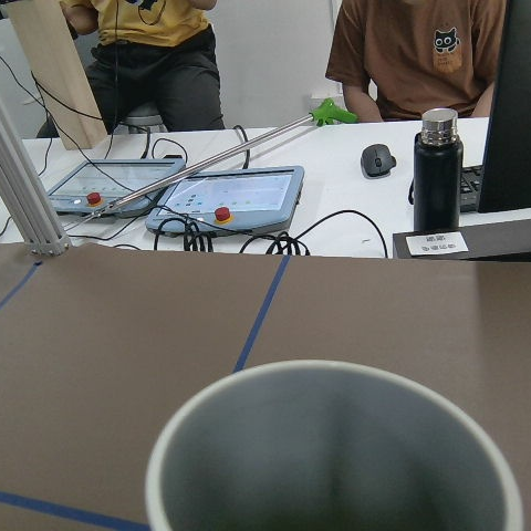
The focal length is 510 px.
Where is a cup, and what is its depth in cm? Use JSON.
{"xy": [300, 445], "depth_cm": 16.4}
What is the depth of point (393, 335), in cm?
57.8
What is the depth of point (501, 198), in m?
0.662
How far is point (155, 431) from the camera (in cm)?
52.6
